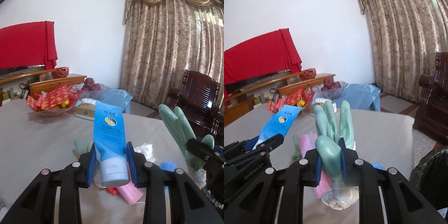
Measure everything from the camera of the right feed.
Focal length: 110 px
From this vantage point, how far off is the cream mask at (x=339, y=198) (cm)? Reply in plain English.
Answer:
Looking through the camera, the cream mask at (x=339, y=198) is about 8.4 centimeters away.
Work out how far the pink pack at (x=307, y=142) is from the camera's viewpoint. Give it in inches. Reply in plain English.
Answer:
The range from the camera to the pink pack at (x=307, y=142) is 11.2 inches.
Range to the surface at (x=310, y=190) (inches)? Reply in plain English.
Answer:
The surface at (x=310, y=190) appears at a camera distance of 8.6 inches.
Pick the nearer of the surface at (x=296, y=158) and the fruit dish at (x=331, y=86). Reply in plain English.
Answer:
Out of the surface at (x=296, y=158) and the fruit dish at (x=331, y=86), closest to the camera is the surface at (x=296, y=158).
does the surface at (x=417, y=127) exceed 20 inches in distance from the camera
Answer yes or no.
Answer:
yes
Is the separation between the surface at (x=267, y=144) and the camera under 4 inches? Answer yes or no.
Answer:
no
